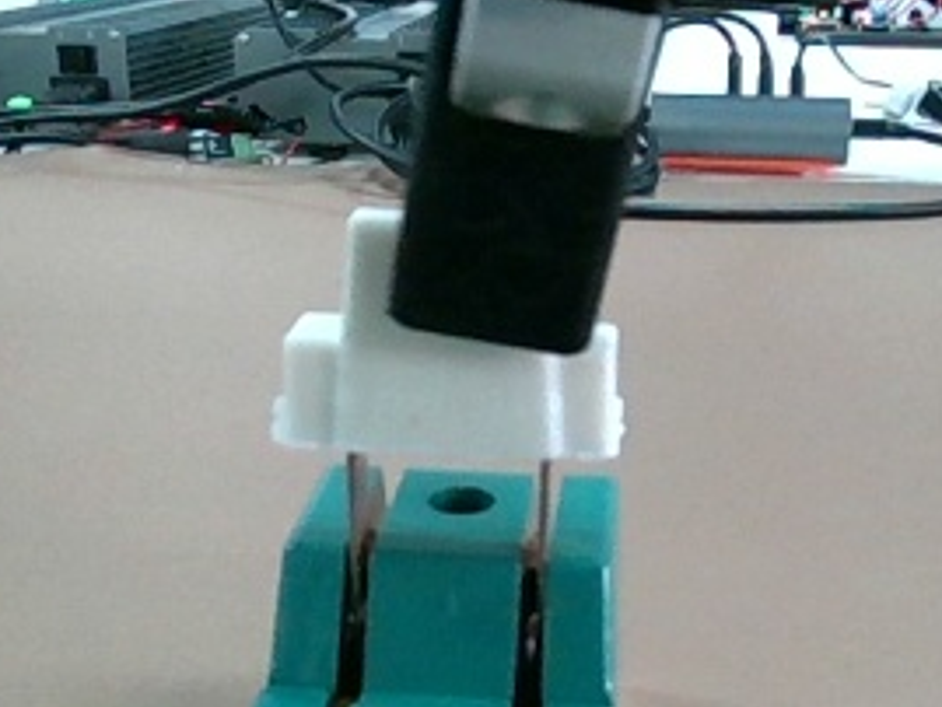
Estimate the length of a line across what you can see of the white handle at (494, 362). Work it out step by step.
Actual size ≈ 3.6 cm
Edge pixels: (303, 318), (617, 391)
Apparent size = sqrt((617 - 303)^2 + (391 - 318)^2) = 322 px
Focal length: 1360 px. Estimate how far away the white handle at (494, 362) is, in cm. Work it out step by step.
Depth = focal length * actual size / apparent size = 1360 * 3.6 / 322 = 15.2 cm
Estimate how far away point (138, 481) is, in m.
0.305
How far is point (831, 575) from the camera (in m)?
0.264
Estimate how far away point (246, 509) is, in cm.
29.1
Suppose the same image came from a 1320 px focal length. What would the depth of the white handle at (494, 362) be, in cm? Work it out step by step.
Depth = focal length * actual size / apparent size = 1320 * 3.6 / 322 = 14.8 cm
